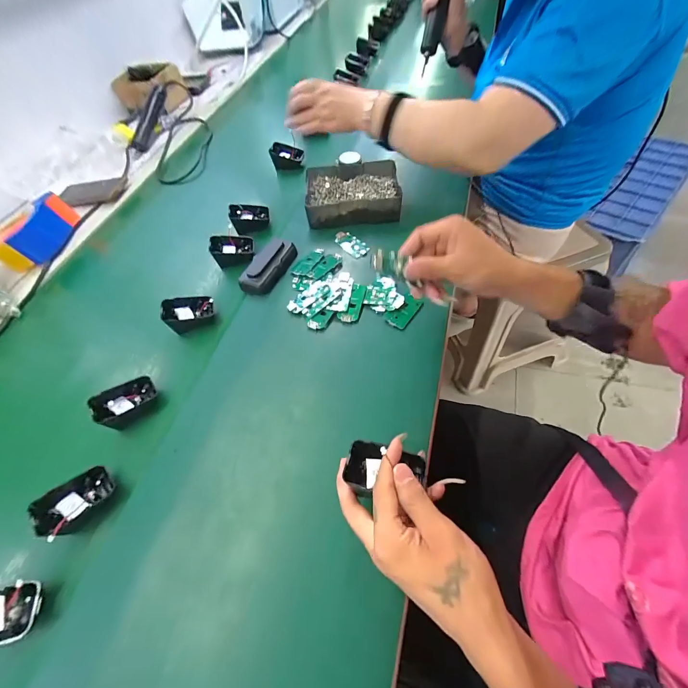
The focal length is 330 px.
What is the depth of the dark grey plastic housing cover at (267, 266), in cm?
49.9
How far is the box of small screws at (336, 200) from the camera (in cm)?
57.1
